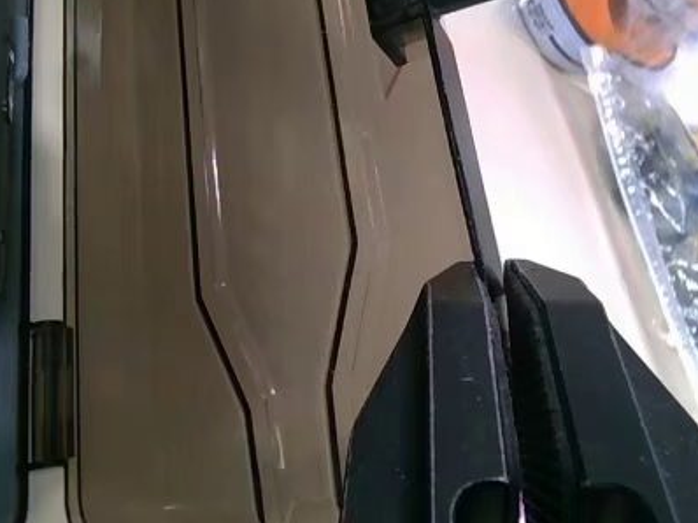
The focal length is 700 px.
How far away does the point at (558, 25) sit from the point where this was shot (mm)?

425 millimeters

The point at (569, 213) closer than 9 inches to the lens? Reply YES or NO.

NO

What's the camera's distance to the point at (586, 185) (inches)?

16.7 inches

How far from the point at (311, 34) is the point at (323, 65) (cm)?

0.7 centimeters

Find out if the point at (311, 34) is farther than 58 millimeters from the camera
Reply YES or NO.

YES

